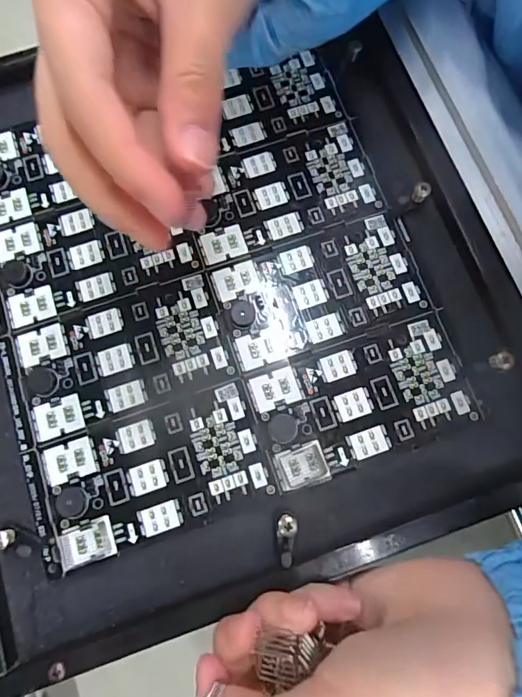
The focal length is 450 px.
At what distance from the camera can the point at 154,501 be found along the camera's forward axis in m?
0.202

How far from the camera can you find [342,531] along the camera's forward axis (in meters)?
0.199

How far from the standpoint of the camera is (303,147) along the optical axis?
0.236 meters

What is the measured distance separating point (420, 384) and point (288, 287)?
78 mm

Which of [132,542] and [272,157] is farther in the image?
[272,157]

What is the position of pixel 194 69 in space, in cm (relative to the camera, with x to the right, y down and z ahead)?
(-1.8, -7.8, 12.1)

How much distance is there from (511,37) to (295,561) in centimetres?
27.2

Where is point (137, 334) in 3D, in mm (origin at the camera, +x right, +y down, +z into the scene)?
(-60, -7, 216)

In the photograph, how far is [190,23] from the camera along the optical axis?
0.120m

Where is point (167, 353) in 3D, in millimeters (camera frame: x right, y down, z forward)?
(-45, 2, 214)

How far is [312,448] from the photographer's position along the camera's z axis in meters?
0.208

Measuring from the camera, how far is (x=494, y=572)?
163 mm

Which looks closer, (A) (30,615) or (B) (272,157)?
(A) (30,615)

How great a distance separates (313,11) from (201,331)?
136 millimetres

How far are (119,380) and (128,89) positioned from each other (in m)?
0.123

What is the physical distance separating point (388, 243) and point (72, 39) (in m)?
0.164

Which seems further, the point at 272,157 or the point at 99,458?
the point at 272,157

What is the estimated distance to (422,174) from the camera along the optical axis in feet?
0.761

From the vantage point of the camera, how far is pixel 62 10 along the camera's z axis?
109 millimetres

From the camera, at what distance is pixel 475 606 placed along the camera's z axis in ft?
0.514

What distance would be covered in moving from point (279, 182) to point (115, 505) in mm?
176
